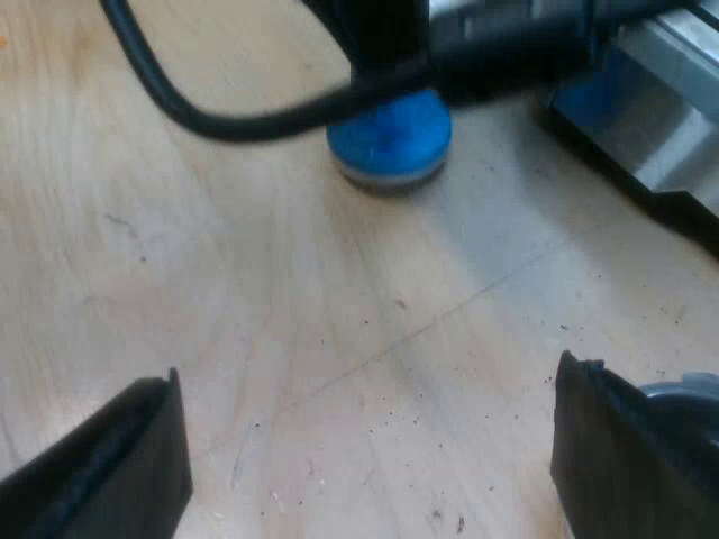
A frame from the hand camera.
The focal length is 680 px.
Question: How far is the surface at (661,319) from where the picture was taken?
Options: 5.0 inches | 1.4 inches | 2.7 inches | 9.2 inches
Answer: 9.2 inches

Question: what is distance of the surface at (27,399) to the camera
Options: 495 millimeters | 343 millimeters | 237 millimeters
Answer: 237 millimeters

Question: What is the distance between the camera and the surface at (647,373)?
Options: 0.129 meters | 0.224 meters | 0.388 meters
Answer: 0.224 meters

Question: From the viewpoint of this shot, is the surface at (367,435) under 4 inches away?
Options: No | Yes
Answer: No

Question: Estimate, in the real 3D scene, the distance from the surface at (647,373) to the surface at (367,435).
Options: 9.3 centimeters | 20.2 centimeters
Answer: 9.3 centimeters

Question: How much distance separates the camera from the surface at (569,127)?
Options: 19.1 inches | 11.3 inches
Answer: 11.3 inches

